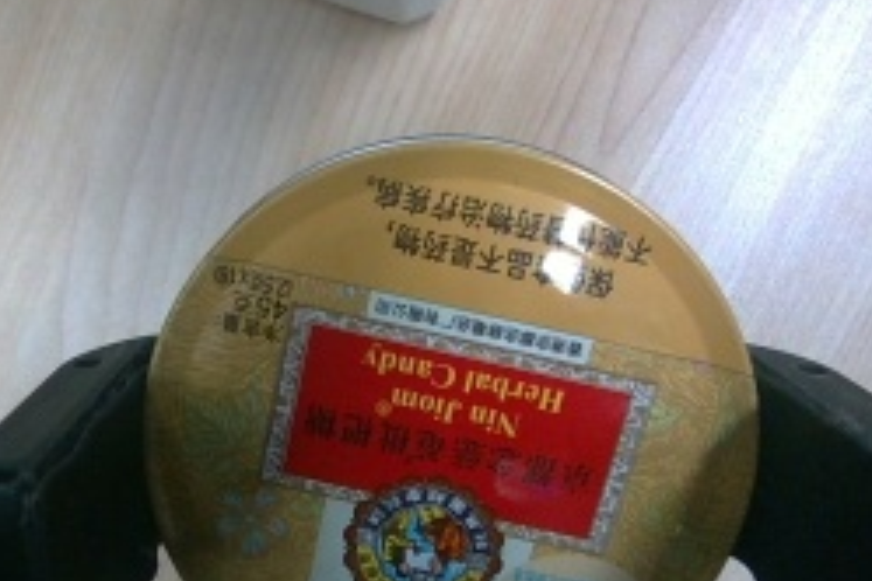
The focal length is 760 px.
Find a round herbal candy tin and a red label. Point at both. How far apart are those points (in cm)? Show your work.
Round herbal candy tin: at (453, 432), depth ≈ 8.4 cm
Red label: at (411, 411), depth ≈ 8.3 cm
Difference across the image ≈ 0.5 cm
Depth difference = 8.4 - 8.3 = 0.1 cm
Total distance = √(difference across the image² + depth difference²) = √(0.5² + 0.1²) = 0.5 cm
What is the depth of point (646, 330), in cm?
8.2
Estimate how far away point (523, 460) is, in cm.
8.4
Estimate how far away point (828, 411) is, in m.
0.08
